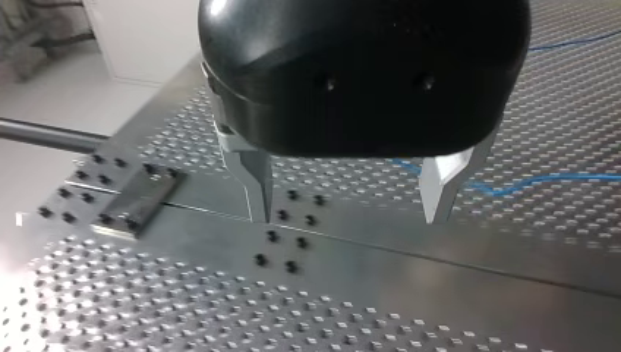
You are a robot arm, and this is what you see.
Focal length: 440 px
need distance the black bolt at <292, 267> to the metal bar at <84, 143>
Around 14.8in, point to point.
